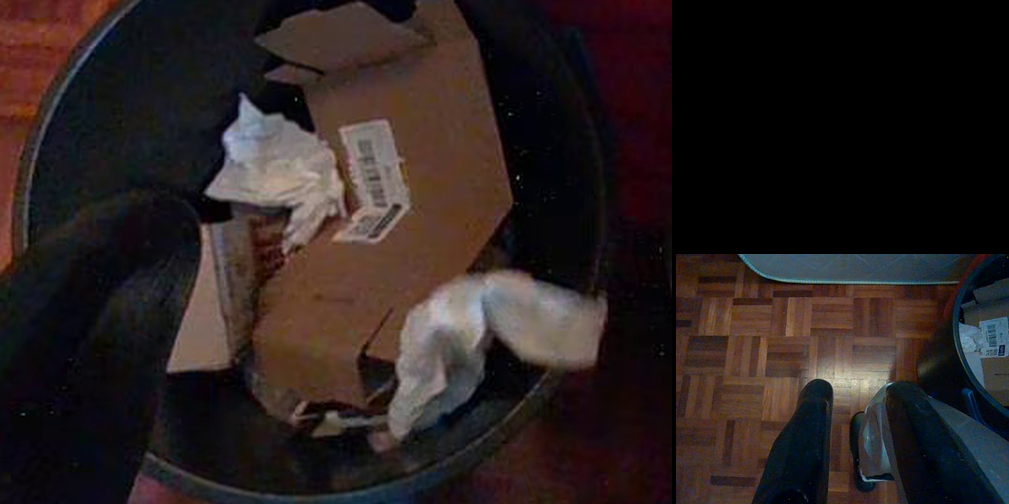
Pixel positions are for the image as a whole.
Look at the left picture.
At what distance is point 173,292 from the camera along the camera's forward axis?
9.3 cm

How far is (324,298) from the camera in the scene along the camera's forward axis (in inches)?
16.18

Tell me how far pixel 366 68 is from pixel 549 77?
12.8 centimetres

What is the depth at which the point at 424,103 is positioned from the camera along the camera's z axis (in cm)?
40.4

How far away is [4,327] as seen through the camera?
0.214ft

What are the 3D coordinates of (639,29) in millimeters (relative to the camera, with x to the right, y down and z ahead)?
(158, -116, 350)

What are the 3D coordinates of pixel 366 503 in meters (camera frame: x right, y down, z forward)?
(0.014, 0.104, 0.308)

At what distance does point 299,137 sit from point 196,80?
8.0cm

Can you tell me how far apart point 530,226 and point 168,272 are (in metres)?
0.31

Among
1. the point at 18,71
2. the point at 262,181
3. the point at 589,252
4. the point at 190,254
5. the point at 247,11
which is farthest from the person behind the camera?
the point at 18,71

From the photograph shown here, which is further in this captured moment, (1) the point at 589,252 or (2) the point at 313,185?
(2) the point at 313,185

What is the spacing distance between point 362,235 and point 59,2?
42.3 centimetres

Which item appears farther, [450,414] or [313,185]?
[313,185]

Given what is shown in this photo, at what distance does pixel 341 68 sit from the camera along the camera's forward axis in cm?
42.8

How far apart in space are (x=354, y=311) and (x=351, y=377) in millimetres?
40

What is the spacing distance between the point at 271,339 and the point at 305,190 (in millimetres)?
106

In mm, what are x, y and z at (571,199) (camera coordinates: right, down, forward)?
(113, -25, 333)

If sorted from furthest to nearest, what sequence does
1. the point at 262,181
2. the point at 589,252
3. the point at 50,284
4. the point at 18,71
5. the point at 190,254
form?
the point at 18,71 > the point at 262,181 > the point at 589,252 > the point at 190,254 > the point at 50,284

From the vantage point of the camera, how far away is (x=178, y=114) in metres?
0.42

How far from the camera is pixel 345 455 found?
1.174 ft

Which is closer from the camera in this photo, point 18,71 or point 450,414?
point 450,414

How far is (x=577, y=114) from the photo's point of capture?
31.4 cm

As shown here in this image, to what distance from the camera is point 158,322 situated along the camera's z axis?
0.293ft
